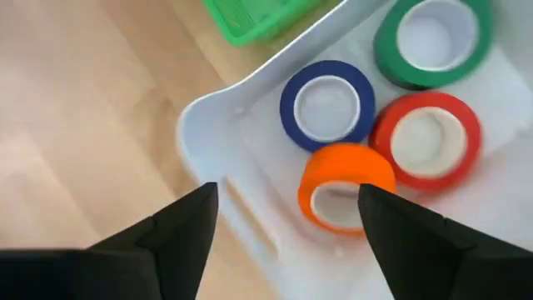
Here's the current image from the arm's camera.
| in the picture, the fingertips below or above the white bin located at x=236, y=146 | below |
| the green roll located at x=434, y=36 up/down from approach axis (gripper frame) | 6.2 centimeters up |
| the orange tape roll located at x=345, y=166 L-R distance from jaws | 3.6 centimeters right |
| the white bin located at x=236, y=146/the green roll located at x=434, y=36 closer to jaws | the white bin |
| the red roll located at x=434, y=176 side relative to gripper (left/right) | right |
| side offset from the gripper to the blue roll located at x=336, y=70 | 3.5 centimeters right |
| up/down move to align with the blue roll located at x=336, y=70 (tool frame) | 4.2 centimeters up |
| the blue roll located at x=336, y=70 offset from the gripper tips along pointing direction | 8.3 centimeters |
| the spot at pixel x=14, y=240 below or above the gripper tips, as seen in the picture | below |
